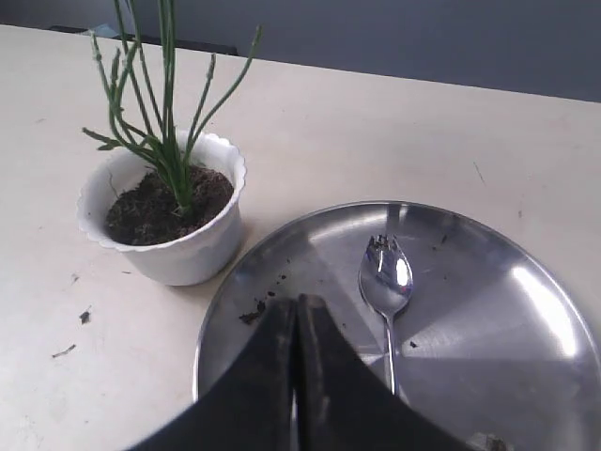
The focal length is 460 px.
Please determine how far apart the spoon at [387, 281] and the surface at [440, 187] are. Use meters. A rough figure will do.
0.13 meters
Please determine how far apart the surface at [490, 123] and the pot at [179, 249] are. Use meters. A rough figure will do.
0.35 meters
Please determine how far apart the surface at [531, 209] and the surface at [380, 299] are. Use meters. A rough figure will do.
0.17 meters
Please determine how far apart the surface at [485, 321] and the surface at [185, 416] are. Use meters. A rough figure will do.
0.31 meters
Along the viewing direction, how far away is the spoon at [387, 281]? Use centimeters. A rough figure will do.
35 centimeters
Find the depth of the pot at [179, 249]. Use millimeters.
321 millimeters
